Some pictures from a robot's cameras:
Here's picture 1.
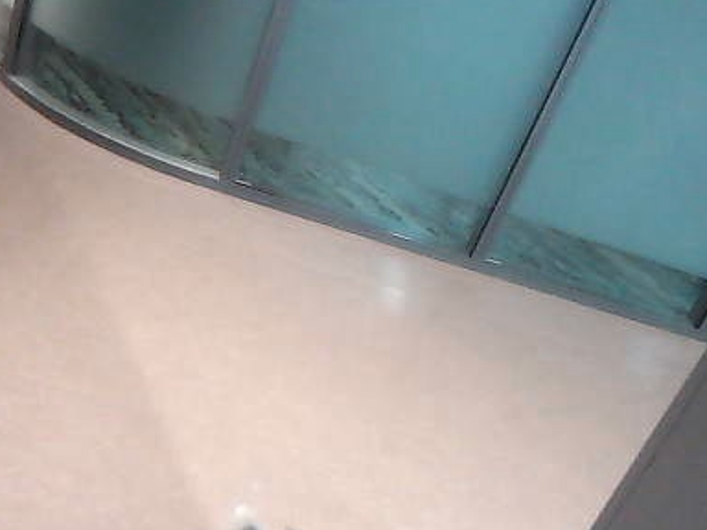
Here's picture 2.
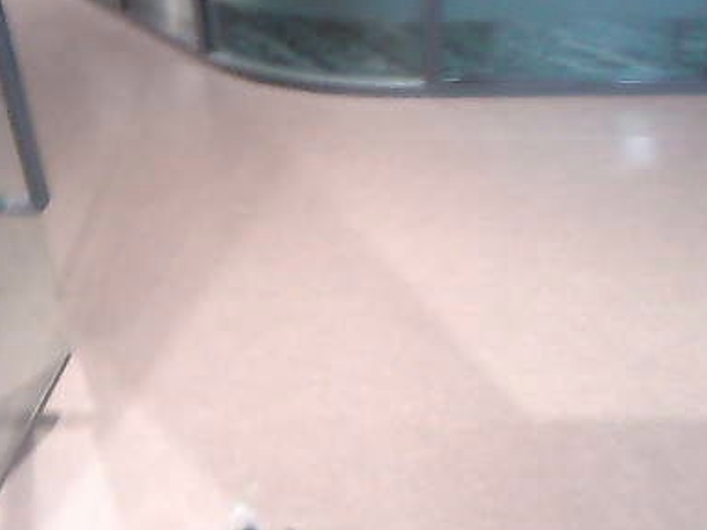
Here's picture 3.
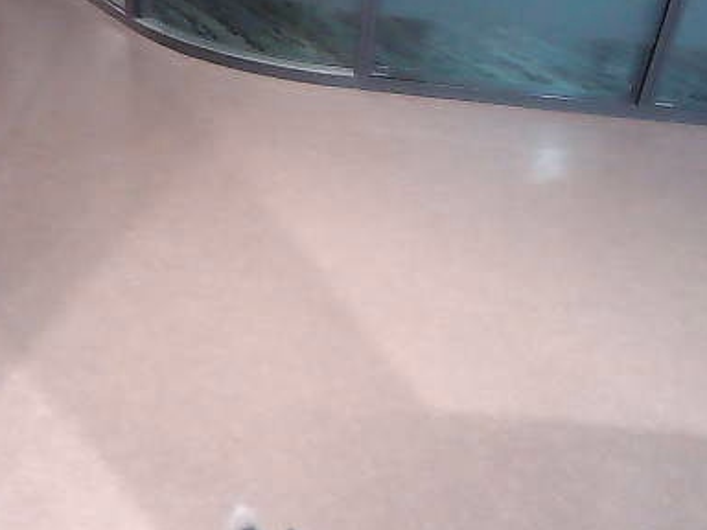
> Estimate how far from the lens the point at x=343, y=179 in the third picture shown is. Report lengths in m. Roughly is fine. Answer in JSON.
{"value_m": 2.1}
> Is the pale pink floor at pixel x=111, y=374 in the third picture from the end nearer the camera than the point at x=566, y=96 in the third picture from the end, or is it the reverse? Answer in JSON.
{"value": "pale pink floor at pixel x=111, y=374 in the third picture from the end"}
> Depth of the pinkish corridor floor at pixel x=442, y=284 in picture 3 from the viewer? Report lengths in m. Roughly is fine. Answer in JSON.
{"value_m": 1.7}
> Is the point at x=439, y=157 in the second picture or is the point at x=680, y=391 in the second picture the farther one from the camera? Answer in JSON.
{"value": "point at x=439, y=157 in the second picture"}
